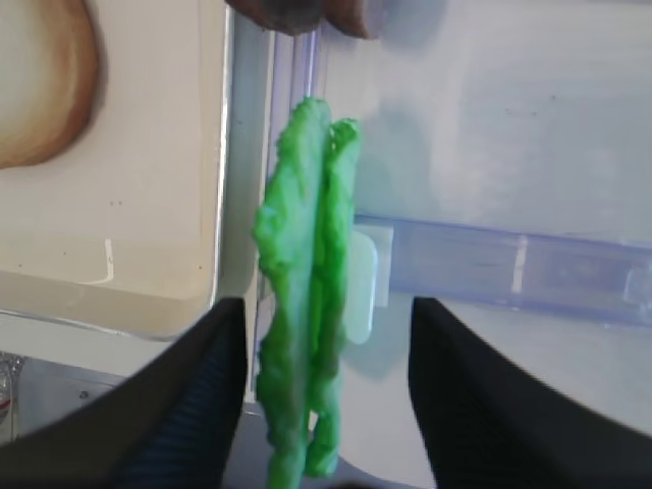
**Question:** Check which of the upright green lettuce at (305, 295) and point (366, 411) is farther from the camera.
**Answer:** point (366, 411)

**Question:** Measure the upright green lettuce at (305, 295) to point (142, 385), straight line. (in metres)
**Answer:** approximately 0.044 m

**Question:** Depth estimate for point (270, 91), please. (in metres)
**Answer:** approximately 0.218 m

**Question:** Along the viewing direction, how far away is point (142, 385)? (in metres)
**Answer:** approximately 0.079 m

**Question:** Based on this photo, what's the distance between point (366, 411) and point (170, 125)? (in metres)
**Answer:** approximately 0.162 m

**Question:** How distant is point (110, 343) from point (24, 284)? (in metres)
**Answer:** approximately 0.052 m

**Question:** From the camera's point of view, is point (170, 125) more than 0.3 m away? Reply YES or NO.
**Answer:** NO

